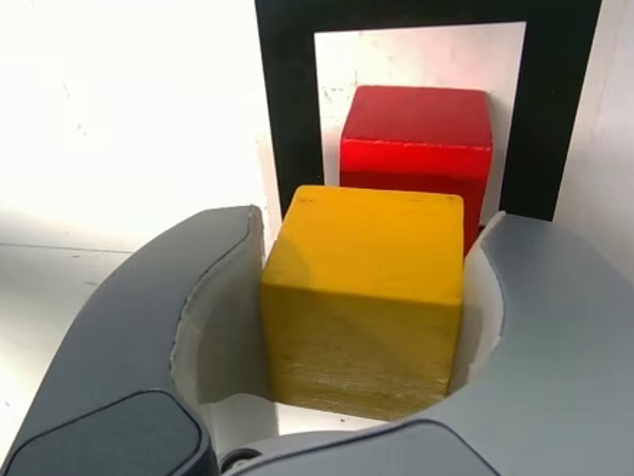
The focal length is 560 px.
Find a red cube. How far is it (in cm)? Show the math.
Position in the image: (417, 149)
Opposite edges: (340, 138), (489, 173)
Apparent size = √((489 - 340)² + (173 - 138)²) = 153 px
Actual size ≈ 3.9 cm
Distance = focal length · actual size / apparent size = 560 · 3.9 / 153 = 14.3 cm
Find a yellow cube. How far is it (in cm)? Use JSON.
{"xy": [366, 299], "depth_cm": 10.6}
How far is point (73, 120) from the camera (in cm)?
21.8
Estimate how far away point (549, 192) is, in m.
0.187
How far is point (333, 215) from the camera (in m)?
0.126
